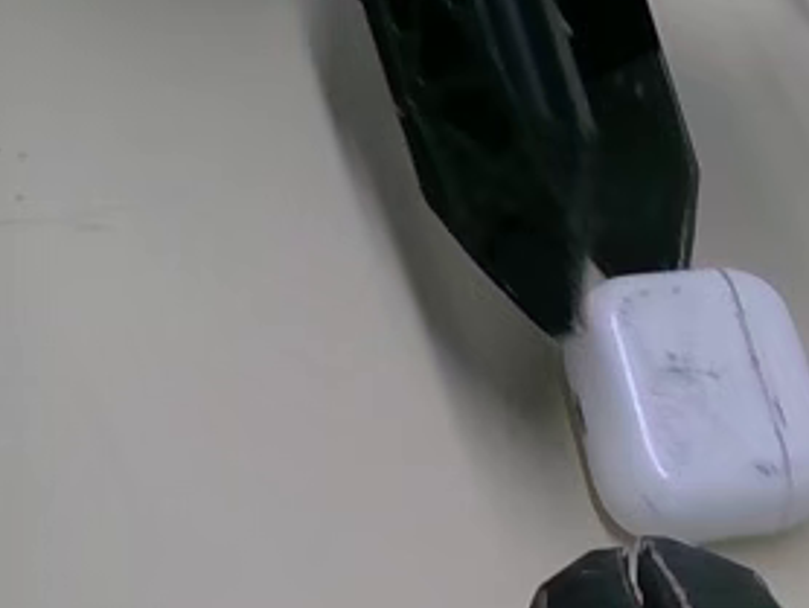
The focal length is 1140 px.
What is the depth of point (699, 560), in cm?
8.5
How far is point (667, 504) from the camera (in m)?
0.195
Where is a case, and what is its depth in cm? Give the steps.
Location: (696, 400)
Endpoints: (670, 271), (727, 539)
Apparent size = sqrt((727 - 670)^2 + (539 - 271)^2) = 274 px
Real size: about 5.1 cm
Distance = focal length * real size / apparent size = 1140 * 5.1 / 274 = 21.2 cm
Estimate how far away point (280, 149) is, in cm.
23.3
